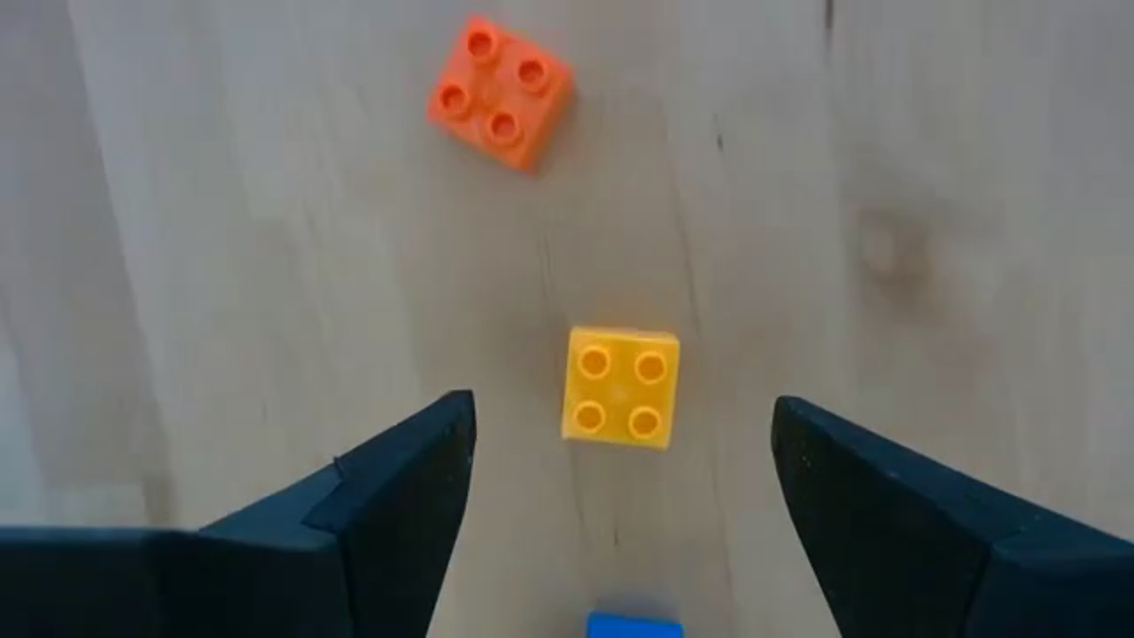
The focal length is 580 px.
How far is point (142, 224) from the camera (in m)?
0.188
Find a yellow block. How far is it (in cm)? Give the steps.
Location: (619, 385)
Opposite edges: (615, 443), (626, 330)
Apparent span = sqrt((626 - 615)**2 + (443 - 330)**2) = 114 px
Actual span ~ 3.3 cm
Distance = focal length * actual span / apparent span = 580 * 3.3 / 114 = 16.8 cm
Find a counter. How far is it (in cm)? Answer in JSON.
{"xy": [922, 211], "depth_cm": 17.4}
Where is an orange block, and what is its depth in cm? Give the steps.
Location: (500, 89)
Opposite edges: (473, 146), (529, 41)
Apparent span = sqrt((529 - 473)**2 + (146 - 41)**2) = 119 px
Actual span ~ 3.3 cm
Distance = focal length * actual span / apparent span = 580 * 3.3 / 119 = 16.1 cm
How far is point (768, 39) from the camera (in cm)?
17.2
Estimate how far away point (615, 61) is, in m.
0.175
